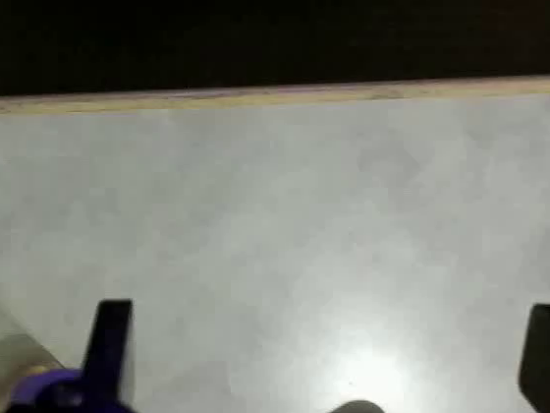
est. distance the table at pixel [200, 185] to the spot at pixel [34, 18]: 86.8 cm
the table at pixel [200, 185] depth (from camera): 52.3 cm
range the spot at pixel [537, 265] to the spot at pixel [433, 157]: 11.7 cm
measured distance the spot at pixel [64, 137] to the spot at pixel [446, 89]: 27.6 cm
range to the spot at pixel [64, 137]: 50.8 cm
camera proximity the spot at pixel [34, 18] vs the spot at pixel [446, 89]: the spot at pixel [446, 89]
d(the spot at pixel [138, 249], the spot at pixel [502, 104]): 28.3 cm
